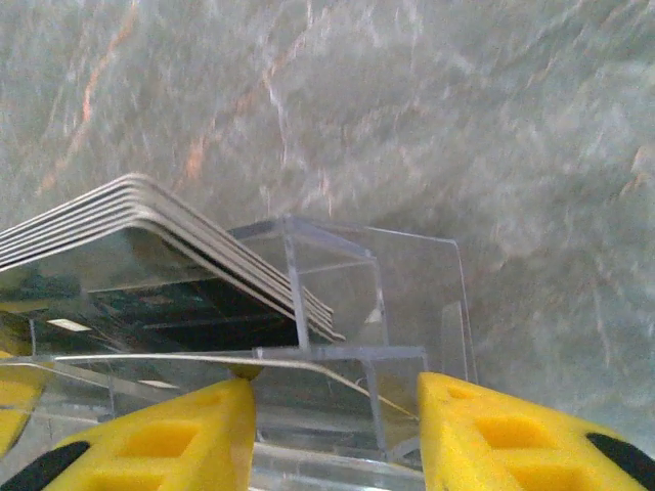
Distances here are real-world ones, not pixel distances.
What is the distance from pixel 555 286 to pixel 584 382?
0.032m

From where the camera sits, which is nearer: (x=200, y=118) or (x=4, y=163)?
(x=200, y=118)

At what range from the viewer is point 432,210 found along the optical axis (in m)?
0.150

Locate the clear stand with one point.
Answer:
(409,297)

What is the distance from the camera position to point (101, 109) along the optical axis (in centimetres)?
25.7

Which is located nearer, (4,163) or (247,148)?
(247,148)

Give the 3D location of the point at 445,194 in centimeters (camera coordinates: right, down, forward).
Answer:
(4.2, -1.7, 14.7)

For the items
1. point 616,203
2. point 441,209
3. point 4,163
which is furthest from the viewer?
point 4,163

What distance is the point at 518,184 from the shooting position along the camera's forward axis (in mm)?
134

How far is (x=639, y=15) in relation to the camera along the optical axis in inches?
4.48

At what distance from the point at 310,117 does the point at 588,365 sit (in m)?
0.140

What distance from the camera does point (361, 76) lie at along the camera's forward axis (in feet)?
0.525

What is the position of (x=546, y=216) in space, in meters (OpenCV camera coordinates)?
(0.070, -0.008, 0.130)

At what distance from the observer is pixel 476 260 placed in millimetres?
143

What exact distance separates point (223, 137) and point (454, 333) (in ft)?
0.471

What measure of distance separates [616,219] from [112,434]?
0.460ft

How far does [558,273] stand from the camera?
0.129 meters

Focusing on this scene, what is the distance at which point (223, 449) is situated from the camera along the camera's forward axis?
2.68 inches
